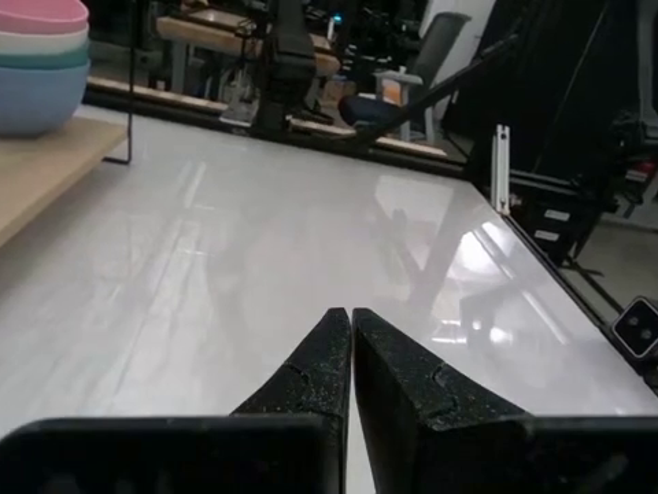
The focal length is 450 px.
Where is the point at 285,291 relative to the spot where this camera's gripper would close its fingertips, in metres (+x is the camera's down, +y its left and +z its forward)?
(0.018, 0.043, 0.271)

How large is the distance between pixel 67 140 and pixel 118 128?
75 millimetres

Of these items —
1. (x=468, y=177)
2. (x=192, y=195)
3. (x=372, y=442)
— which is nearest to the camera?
(x=372, y=442)

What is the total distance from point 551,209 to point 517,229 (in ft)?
0.729

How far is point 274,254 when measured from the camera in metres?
0.428

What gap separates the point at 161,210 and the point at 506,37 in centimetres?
58.6

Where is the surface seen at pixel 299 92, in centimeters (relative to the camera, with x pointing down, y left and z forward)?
(-24.5, 4.8, 70.4)

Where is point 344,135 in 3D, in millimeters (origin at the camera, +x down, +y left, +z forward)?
(-188, -25, 754)

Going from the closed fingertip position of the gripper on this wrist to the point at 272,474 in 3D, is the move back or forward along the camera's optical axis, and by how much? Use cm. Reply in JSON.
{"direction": "back", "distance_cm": 7.4}

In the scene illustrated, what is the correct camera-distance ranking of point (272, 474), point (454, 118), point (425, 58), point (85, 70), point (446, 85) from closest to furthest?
point (272, 474), point (85, 70), point (446, 85), point (425, 58), point (454, 118)

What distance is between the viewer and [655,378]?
39.4 centimetres

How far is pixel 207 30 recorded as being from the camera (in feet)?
6.188

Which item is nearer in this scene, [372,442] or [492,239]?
[372,442]

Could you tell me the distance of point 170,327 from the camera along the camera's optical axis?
31.1 centimetres

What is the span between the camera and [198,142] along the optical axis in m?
0.652

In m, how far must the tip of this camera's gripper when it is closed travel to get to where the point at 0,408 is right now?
0.225

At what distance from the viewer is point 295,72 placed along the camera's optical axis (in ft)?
2.198

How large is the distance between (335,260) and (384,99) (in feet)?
9.014

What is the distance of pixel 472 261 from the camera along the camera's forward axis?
51.8 cm

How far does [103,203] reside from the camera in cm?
43.4

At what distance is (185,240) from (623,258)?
2.949 metres

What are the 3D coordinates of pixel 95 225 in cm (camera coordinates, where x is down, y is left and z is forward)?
(-2.0, 21.6, 39.9)

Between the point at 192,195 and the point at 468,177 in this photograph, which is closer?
the point at 192,195

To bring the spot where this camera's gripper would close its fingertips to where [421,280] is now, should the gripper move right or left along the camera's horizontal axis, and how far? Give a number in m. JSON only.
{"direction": "right", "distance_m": 0.087}

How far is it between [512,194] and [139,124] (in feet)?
2.062

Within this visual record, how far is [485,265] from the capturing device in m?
0.520

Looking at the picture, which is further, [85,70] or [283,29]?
[283,29]
